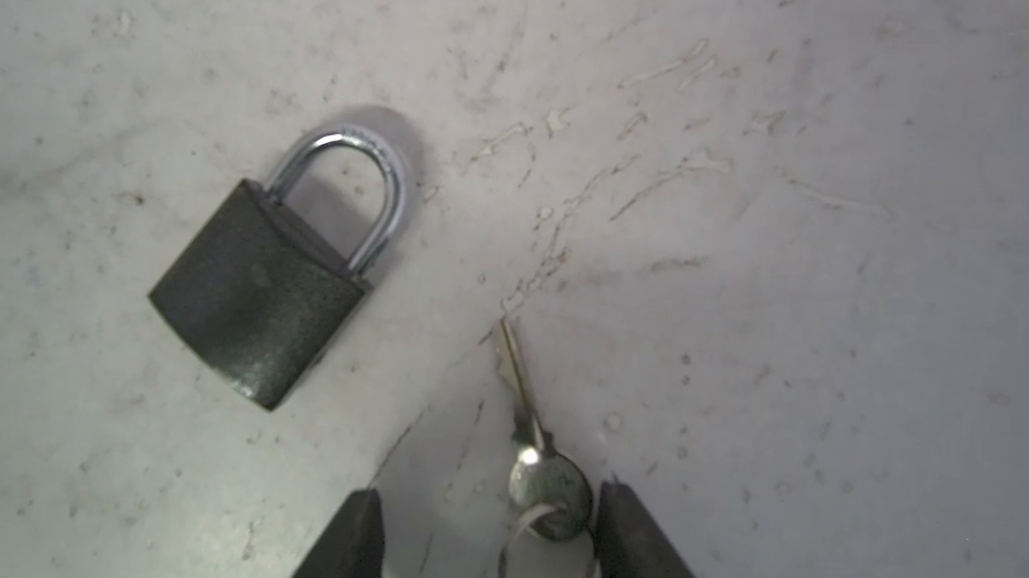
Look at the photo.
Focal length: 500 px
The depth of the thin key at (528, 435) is 10 centimeters.
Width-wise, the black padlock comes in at 3 centimeters.
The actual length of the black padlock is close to 5 centimeters.
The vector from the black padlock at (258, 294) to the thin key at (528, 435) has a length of 6 centimeters.
